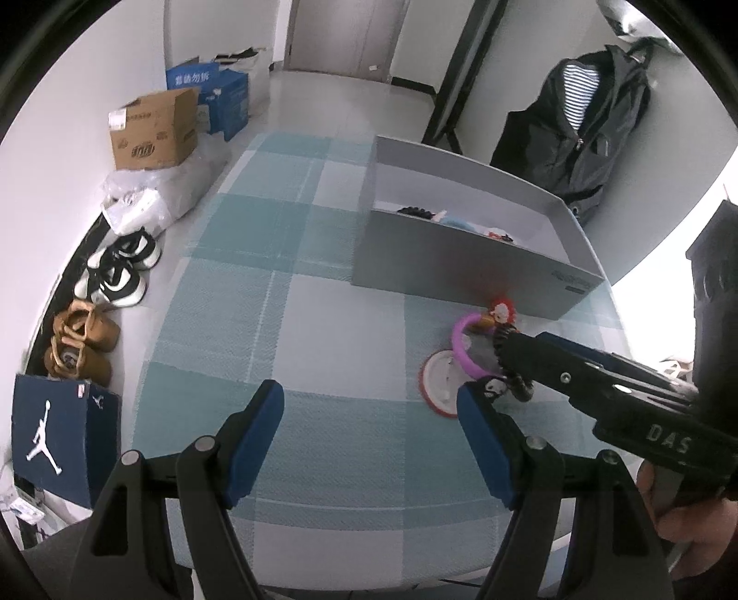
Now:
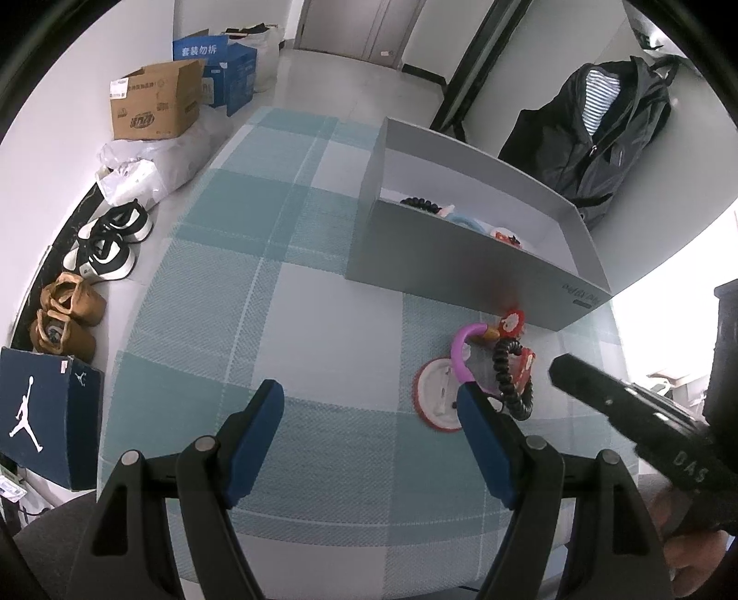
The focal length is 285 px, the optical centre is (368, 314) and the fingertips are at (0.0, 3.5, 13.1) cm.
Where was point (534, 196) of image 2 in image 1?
[522, 195]
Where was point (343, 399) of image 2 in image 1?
[354, 390]
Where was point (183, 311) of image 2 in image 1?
[203, 322]
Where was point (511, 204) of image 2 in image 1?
[501, 204]
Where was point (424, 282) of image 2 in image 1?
[423, 282]
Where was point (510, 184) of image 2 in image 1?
[499, 186]
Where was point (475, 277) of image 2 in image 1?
[471, 274]
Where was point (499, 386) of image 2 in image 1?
[502, 370]
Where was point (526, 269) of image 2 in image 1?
[519, 263]
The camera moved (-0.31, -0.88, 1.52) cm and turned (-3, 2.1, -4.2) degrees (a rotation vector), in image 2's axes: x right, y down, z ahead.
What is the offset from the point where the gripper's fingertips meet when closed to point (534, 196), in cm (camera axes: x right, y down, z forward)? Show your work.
Same point in image 1: (522, 195)
Lens distortion: too large to triangulate
Depth ≈ 19.3 cm
Right of the camera ≈ 13.8 cm
Down from the camera ≈ -9.8 cm
From the fingertips = (right, down, depth) − fingertips = (13.8, -9.8, 19.3) − (0.0, 3.5, 13.1) = (13.8, -13.3, 6.2) cm
Between the fingers? no
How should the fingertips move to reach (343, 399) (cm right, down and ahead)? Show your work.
Same point in image 1: (354, 390)
Lens distortion: small
Corrected for the turn = (354, 390) rotated by (3, -2.1, 4.2) degrees = (339, 373)
Shift in y = 373 − 399 = -26 px
Pixels from centre = 373 − 314 = 59 px
Depth = (focal length × move down − pixels from centre × move ahead) ÷ shift = (285 × (-0.88) − 59 × 1.52) ÷ (-26) = (-250.8 − 89.68) ÷ (-26) = -340.48 ÷ (-26) = 13.1 cm
Right of the camera = (x − centre x) × depth ÷ focal length = (343 − 368) × 13.1 ÷ 285 = -1.1 cm
Down from the camera = (y − centre y) × depth ÷ focal length = (399 − 314) × 13.1 ÷ 285 = 3.9 cm
From the fingertips = (right, down, depth) − fingertips = (-1.1, 3.9, 13.1) − (0.0, 3.5, 13.1) = (-1.1, 0.4, 0.0) cm
Between the fingers? yes
